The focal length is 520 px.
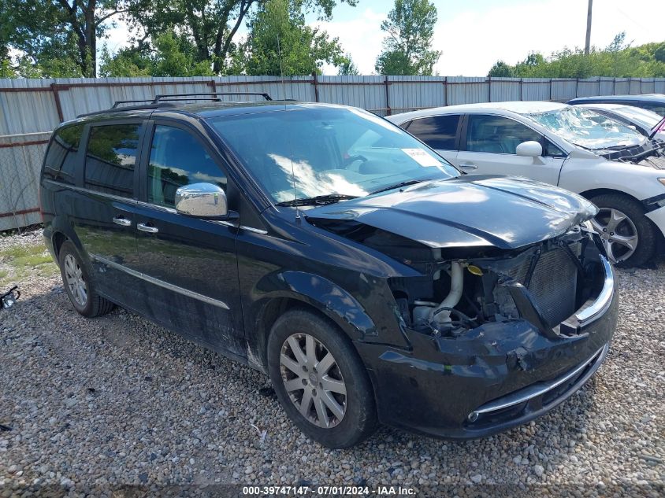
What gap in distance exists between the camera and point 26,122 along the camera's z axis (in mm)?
9231

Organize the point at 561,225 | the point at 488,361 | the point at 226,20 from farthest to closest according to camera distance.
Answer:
the point at 226,20 → the point at 561,225 → the point at 488,361

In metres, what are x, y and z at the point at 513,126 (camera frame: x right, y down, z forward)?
(2.19, -1.49, 6.27)

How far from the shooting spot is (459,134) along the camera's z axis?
6.71 m

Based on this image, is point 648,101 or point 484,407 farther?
point 648,101

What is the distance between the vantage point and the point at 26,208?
919cm

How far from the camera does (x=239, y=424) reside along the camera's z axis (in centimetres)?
322

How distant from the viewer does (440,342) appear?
7.71 feet

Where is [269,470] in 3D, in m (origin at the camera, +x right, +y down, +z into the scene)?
(-0.34, 1.20, 2.80)

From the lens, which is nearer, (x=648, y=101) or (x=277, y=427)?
(x=277, y=427)

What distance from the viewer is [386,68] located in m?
42.2

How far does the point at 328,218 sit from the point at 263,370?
1099 mm

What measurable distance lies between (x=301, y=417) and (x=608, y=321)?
182cm

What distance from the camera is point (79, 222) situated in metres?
4.54

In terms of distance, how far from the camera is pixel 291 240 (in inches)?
111

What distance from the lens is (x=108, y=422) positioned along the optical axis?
3.33 m

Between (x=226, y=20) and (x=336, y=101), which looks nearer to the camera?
(x=336, y=101)

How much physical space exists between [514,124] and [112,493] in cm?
561

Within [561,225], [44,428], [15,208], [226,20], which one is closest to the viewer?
[561,225]

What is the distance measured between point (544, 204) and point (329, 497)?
1968 mm

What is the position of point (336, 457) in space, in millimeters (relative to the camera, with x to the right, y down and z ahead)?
(20, 1147, 2848)

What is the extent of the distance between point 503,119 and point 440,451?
185 inches

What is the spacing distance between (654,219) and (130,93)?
964cm
